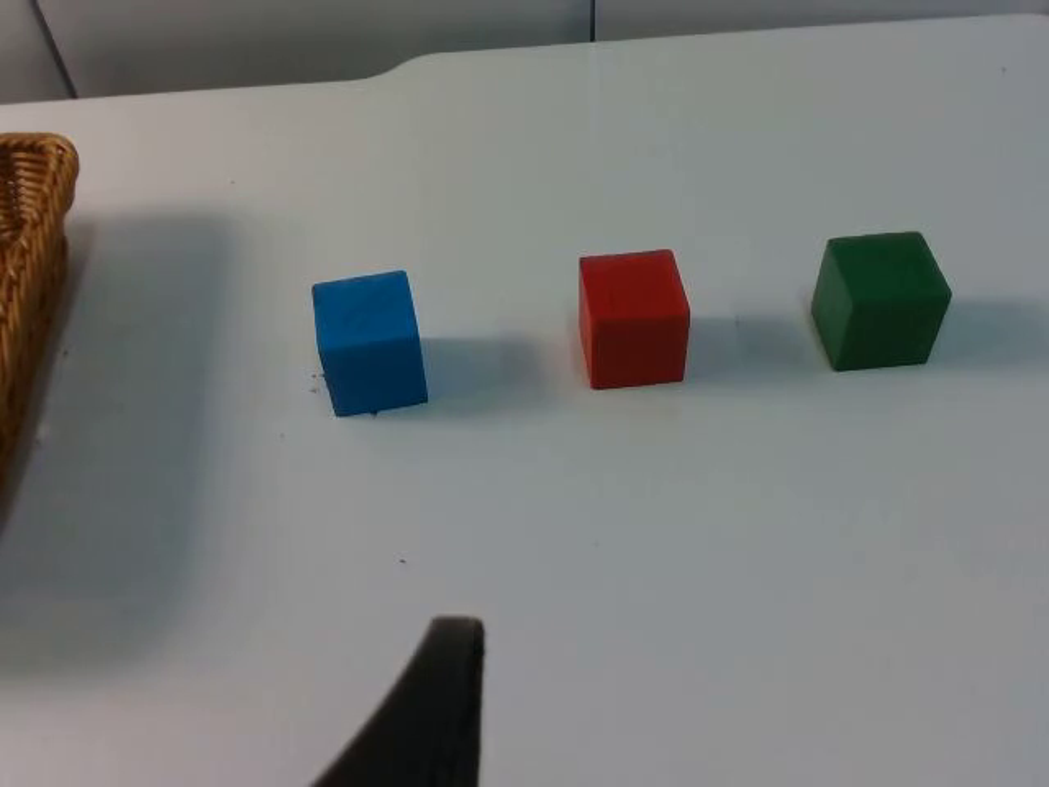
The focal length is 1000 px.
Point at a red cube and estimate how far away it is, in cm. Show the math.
Position in the image: (633, 318)
Edge pixels: (628, 252), (640, 386)
Span in the image = √((640 - 628)² + (386 - 252)²) = 135 px
Real span ≈ 7.0 cm
Distance from the camera = focal length · real span / span in the image = 1000 · 7.0 / 135 = 51.9 cm
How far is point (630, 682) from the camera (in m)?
0.419
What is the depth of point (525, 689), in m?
0.420
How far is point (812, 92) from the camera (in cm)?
70.9
